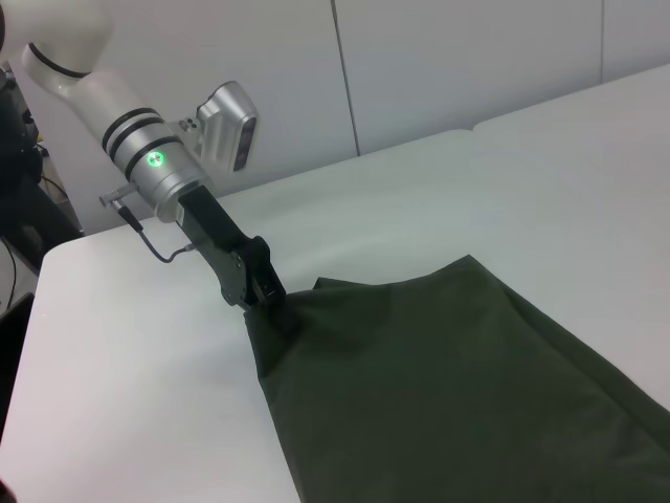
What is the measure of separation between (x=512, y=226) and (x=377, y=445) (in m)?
0.31

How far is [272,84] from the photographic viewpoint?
863 mm

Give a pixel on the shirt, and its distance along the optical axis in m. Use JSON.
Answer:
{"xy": [451, 387], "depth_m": 0.473}

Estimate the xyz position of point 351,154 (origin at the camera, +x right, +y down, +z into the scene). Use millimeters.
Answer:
(15, -146, 937)

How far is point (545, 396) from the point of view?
0.45 metres

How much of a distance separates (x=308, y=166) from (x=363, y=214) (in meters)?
0.21

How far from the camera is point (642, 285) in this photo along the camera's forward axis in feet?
1.75

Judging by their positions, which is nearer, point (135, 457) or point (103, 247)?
point (135, 457)

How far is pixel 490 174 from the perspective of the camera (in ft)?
2.54

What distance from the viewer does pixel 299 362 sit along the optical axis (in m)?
0.53

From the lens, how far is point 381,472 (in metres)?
0.42

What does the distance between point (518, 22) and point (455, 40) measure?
0.309 ft

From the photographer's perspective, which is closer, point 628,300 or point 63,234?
point 628,300

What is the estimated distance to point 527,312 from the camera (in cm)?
53.0

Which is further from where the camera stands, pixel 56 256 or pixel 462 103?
pixel 462 103

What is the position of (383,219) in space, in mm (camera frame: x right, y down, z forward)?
(49, -39, 733)

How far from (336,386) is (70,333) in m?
0.32

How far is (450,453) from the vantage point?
0.42m
